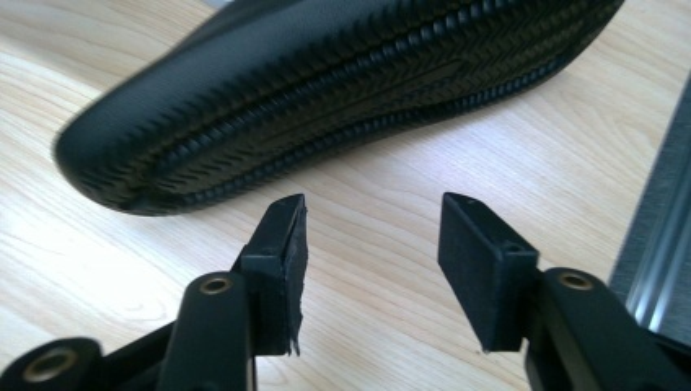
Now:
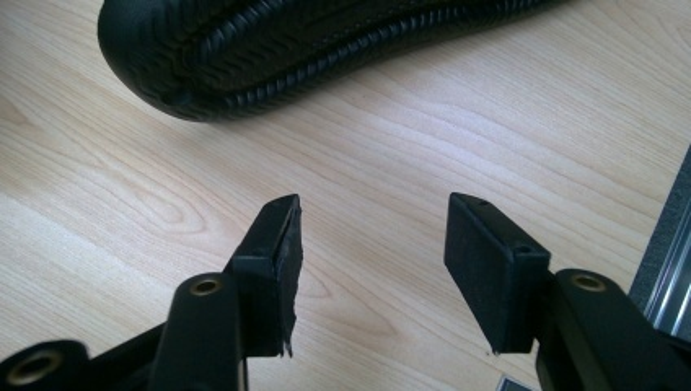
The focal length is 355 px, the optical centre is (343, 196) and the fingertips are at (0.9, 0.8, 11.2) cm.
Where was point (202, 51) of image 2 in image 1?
[158, 168]
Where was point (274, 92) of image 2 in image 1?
[233, 188]
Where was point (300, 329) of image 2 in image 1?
out of view
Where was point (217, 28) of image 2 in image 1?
[172, 151]
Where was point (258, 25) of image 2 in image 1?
[212, 146]
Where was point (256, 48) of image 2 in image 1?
[211, 162]
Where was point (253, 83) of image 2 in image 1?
[211, 186]
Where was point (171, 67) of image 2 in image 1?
[127, 184]
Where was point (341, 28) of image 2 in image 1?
[296, 139]
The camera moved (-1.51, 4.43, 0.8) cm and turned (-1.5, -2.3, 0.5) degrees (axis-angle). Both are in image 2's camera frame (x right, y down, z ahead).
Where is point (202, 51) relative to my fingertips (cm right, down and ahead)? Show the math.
Same point in image 1: (158, 168)
Lens distortion: small
Corrected for the turn = (158, 168) rotated by (1.5, 2.3, -0.5) degrees = (175, 161)
Disparity in y = 161 - 51 = 110 px
Pixels from centre = 161 - 196 = -35 px
Depth = (focal length * move down - pixels from centre * move ahead) / disparity = (355 * 4.43 - (-35) * 0.8) / 110 = (1572.65 - (-28)) / 110 = 1600.65 / 110 = 14.6 cm
Right of the camera = (x - centre x) * depth / focal length = (202 - 343) * 14.6 / 355 = -5.8 cm
Down from the camera = (y - centre y) * depth / focal length = (51 - 196) * 14.6 / 355 = -6.0 cm
Offset = (right, down, depth) - fingertips = (-5.8, -6.0, 14.6) - (0.9, 0.8, 11.2) = (-6.7, -6.8, 3.4) cm
Would closing now pinch that exact spot? no
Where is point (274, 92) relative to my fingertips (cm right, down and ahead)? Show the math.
Same point in image 1: (233, 188)
Lens distortion: small
Corrected for the turn = (233, 188) rotated by (1.5, 2.3, -0.5) degrees = (248, 180)
Disparity in y = 180 - 92 = 88 px
Pixels from centre = 180 - 196 = -16 px
Depth = (focal length * move down - pixels from centre * move ahead) / disparity = (355 * 4.43 - (-16) * 0.8) / 88 = (1572.65 - (-12.8)) / 88 = 1585.45 / 88 = 18.0 cm
Right of the camera = (x - centre x) * depth / focal length = (274 - 343) * 18.0 / 355 = -3.5 cm
Down from the camera = (y - centre y) * depth / focal length = (92 - 196) * 18.0 / 355 = -5.3 cm
Offset = (right, down, depth) - fingertips = (-3.5, -5.3, 18.0) - (0.9, 0.8, 11.2) = (-4.4, -6.1, 6.8) cm
Would closing now pinch that exact spot? no
